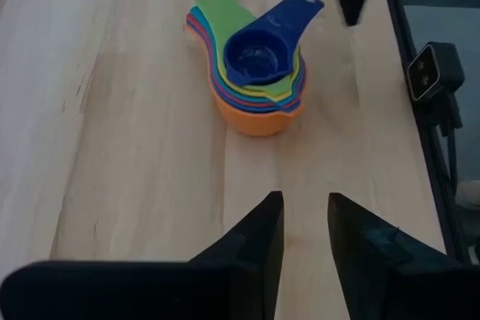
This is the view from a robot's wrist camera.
Prompt: Measure how far the black frame rail at (420, 127) is from the gripper's fingertips. Reply in plain English.
Response: About 0.243 m straight-line.

